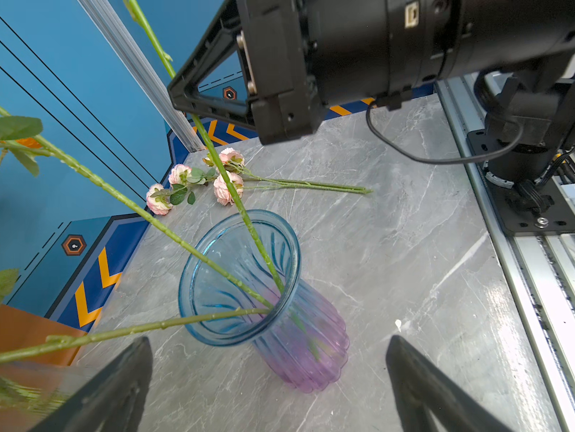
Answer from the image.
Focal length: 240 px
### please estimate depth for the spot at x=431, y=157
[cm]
Around 45.8cm.

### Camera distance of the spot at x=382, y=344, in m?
Around 0.316m.

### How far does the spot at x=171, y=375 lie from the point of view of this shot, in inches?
Around 14.9in.

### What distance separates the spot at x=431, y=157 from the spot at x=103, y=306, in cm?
Around 74.3cm.

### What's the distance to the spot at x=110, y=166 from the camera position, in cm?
Around 58.2cm.

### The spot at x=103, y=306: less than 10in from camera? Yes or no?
No.

